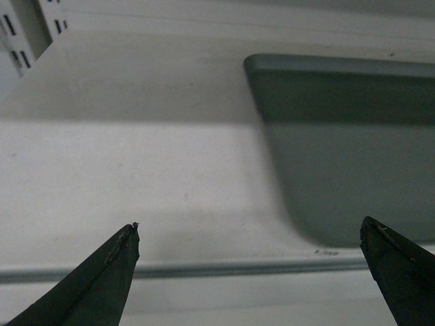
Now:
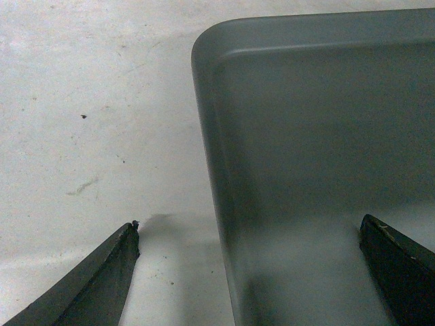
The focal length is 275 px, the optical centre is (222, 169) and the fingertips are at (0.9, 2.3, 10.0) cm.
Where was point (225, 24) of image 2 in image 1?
[259, 54]
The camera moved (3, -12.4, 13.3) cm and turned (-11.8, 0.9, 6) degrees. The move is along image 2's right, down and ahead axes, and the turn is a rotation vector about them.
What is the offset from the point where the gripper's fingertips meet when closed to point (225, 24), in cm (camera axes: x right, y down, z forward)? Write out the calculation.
Match in image 1: (259, 54)
Lens distortion: too large to triangulate
Depth by eye ≈ 15.5 cm
Right of the camera = (x − centre x) × depth ÷ focal length = (225 − 222) × 15.5 ÷ 275 = 0.2 cm
Down from the camera = (y − centre y) × depth ÷ focal length = (24 − 169) × 15.5 ÷ 275 = -8.2 cm
Offset = (right, down, depth) − fingertips = (0.2, -8.2, 15.5) − (0.9, 2.3, 10.0) = (-0.7, -10.5, 5.5) cm
Would the fingertips close on that exact spot? no
